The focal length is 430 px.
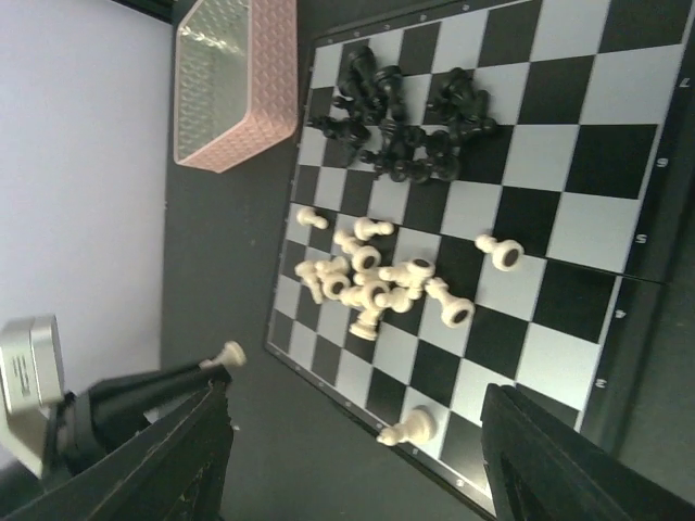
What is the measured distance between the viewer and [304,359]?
13.50 inches

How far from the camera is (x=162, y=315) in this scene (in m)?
0.643

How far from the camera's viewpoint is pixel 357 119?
11.72 inches

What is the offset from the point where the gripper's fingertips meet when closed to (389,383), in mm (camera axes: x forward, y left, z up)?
(178, -27, -45)

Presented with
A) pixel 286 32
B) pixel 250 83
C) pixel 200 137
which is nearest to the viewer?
pixel 250 83

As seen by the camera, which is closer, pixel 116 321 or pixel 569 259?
pixel 569 259

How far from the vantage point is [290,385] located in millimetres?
382

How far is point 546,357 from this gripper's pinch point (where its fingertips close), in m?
0.142

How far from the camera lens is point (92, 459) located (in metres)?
0.215

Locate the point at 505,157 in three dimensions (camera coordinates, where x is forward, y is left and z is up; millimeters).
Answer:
(221, -85, 54)

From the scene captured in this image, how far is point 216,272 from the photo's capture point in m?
0.506

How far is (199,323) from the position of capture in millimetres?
539

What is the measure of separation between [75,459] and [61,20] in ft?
2.236

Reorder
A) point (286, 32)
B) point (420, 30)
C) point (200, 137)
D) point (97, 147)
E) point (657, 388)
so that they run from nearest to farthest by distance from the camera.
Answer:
point (657, 388), point (420, 30), point (286, 32), point (200, 137), point (97, 147)

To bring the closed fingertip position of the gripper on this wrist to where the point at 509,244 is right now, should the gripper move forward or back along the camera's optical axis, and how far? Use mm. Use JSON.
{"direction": "forward", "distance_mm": 111}

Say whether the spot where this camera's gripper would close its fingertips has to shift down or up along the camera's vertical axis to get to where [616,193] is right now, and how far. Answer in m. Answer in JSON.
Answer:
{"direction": "up", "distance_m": 0.063}

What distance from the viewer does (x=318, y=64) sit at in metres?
0.346

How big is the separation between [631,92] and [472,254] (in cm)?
10.1

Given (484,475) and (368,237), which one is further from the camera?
(368,237)

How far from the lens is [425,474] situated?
252 millimetres

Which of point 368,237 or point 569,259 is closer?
point 569,259

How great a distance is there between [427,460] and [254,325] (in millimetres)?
237

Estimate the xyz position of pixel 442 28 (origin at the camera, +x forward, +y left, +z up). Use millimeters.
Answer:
(254, -60, 141)

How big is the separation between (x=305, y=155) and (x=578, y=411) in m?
0.265

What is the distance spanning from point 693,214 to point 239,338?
395 mm

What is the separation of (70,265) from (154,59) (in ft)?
1.217

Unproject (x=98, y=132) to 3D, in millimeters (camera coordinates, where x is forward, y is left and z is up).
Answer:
(657, 382, 201)
